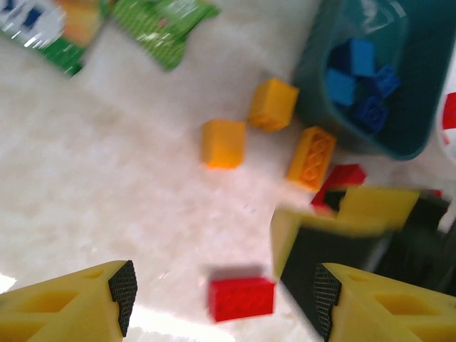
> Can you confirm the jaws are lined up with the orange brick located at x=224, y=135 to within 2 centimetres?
Yes
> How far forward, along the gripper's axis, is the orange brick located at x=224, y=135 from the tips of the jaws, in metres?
Approximately 0.168 metres
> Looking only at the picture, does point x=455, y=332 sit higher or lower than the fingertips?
Lower
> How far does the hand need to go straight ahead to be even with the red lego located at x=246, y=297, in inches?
Approximately 4.6 inches
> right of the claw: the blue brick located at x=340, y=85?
Yes
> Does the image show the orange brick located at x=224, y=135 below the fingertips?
No
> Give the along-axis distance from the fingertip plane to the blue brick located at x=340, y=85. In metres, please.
Approximately 0.240 metres
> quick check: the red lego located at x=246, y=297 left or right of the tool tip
Right
